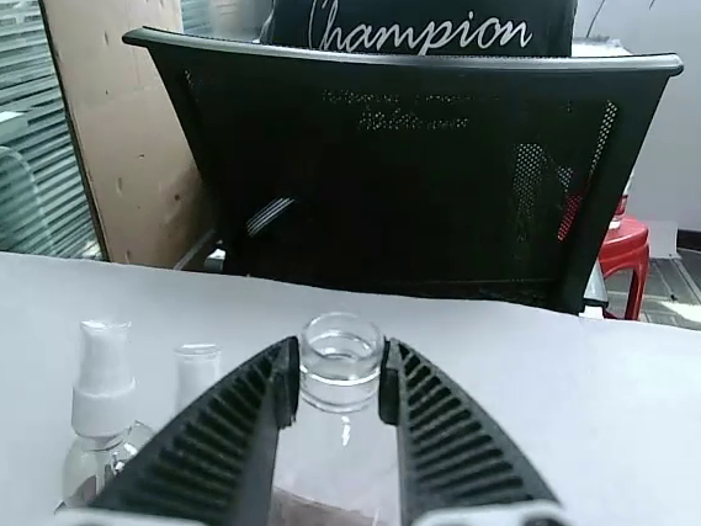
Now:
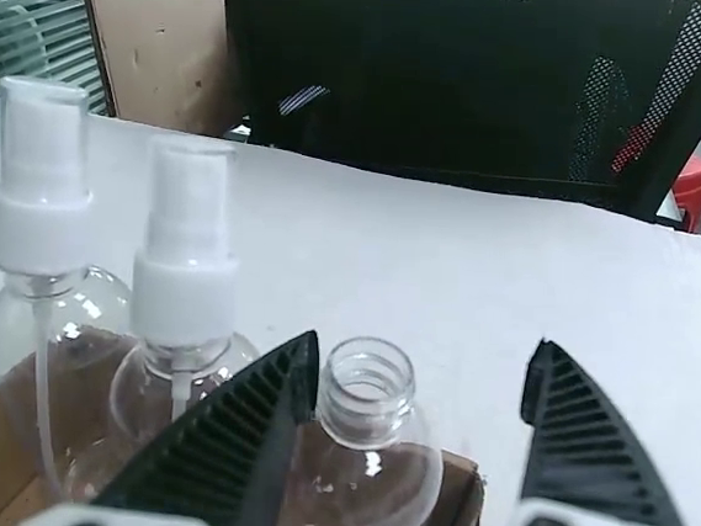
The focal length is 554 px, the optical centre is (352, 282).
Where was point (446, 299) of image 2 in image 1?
hidden
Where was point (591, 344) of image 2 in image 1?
[521, 430]
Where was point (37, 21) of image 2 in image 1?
[30, 166]
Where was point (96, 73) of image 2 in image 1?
[84, 202]
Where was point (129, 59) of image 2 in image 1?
[114, 186]
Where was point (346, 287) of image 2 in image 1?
hidden
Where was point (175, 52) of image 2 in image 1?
[155, 173]
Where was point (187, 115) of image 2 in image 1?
[169, 225]
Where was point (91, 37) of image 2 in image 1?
[79, 172]
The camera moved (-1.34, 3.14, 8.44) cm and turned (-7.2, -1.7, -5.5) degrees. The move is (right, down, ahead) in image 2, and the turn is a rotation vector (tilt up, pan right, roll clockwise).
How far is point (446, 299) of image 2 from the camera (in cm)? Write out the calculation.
In image 1: hidden, so can't triangulate
Depth ≈ 33.8 cm
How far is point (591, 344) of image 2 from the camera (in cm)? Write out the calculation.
In image 1: (521, 430)
Lens distortion: small
Without the rotation = (521, 430) rotated by (7.2, 1.7, 5.5) degrees = (523, 374)
Shift in x = 523 − 591 = -68 px
Pixels from centre = 523 − 352 = 171 px
Depth = (focal length × move right − pixels from centre × move ahead) / shift = (554 × (-1.34) − 171 × 8.44) / (-68) = (-742.36 − 1443.24) / (-68) = -2185.6 / (-68) = 32.1 cm
